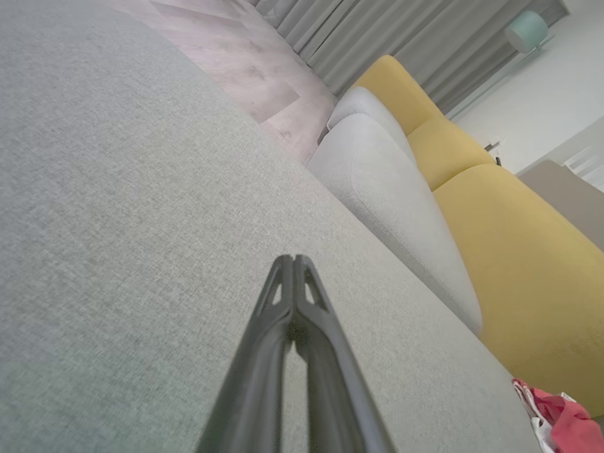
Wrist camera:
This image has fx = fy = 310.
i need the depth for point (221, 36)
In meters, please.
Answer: roughly 1.773 meters
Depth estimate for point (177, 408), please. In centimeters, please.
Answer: roughly 12.9 centimeters
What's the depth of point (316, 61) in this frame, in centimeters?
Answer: roughly 333.5 centimeters
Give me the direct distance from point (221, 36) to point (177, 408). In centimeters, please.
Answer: roughly 206.2 centimeters
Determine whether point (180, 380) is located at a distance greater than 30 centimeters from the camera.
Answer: no
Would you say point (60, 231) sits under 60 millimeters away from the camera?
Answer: no
